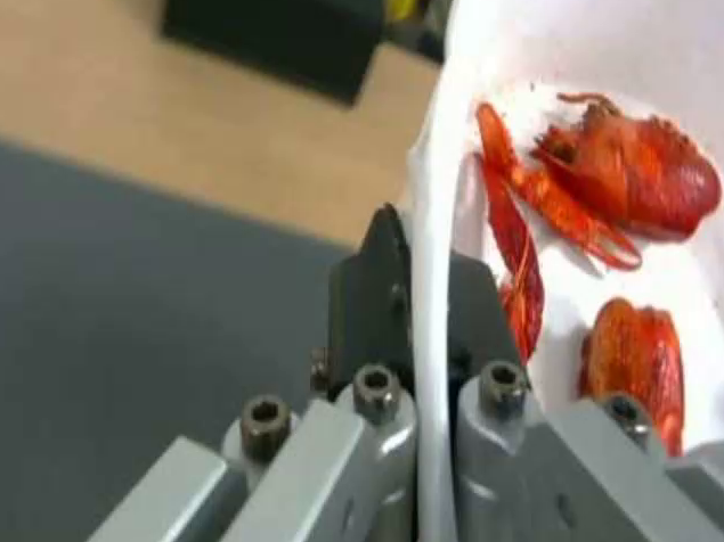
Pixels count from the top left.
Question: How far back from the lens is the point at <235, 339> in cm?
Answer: 40.2

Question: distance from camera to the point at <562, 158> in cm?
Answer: 20.9

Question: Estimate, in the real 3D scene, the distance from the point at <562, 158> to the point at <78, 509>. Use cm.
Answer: 29.2

